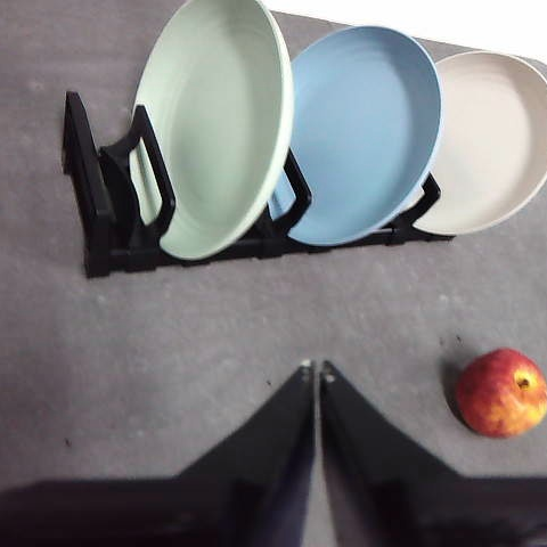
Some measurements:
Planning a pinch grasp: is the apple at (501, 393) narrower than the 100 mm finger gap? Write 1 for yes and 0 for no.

1

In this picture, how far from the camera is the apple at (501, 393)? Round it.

Looks like 44 cm.

